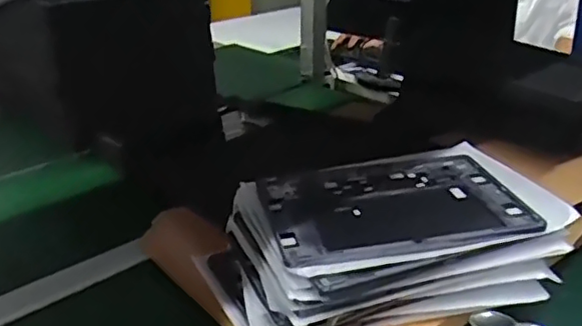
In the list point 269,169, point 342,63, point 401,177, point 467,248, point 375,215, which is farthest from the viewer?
point 342,63

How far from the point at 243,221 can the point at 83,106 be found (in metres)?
0.510

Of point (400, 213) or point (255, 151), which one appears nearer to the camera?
point (400, 213)

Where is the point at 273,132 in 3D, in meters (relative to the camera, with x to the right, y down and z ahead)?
(-0.030, -0.053, 1.060)

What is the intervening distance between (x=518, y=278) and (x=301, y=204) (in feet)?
0.729

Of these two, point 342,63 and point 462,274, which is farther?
point 342,63

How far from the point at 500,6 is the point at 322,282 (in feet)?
2.758

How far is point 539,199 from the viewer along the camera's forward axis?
613 millimetres

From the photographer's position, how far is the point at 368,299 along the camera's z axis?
21.04 inches

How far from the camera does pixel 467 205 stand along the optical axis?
0.629 meters

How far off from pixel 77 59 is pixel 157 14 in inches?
6.06

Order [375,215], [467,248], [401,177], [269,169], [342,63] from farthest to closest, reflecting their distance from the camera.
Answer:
1. [342,63]
2. [269,169]
3. [401,177]
4. [375,215]
5. [467,248]

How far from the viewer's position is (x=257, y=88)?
158.2 cm

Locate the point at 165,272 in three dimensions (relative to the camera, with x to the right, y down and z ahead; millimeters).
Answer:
(-147, 129, 715)

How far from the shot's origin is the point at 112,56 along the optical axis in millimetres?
1032

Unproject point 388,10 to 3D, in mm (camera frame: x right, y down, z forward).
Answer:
(211, -332, 1324)

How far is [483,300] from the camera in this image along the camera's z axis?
22.68 inches

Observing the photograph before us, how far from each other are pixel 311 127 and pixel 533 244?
49.8 centimetres

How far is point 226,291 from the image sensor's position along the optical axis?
24.88 inches

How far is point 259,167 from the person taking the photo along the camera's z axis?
1079 mm

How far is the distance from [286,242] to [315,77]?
85.5 cm

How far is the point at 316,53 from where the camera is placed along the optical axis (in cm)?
137.2
